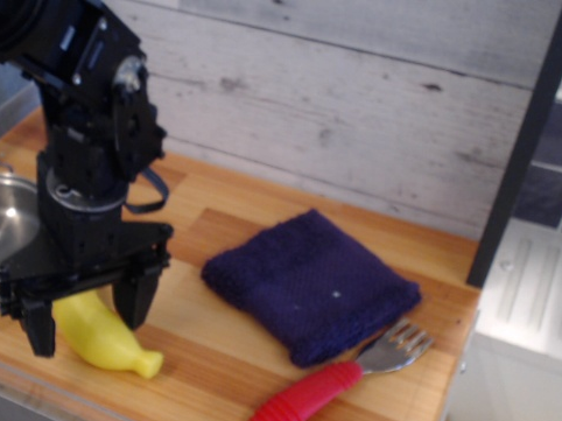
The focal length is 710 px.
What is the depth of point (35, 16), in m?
0.22
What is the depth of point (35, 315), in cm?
37.2
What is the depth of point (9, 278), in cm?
35.6
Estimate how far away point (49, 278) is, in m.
0.39
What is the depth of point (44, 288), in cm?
37.9
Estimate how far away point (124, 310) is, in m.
0.43
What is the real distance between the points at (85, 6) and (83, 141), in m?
0.07
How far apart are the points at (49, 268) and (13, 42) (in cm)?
15.5
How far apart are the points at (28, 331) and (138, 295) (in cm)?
6.4
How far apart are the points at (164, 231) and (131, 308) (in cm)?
5.5
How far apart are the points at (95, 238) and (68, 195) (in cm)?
3.1
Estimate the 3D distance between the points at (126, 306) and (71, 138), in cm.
13.5
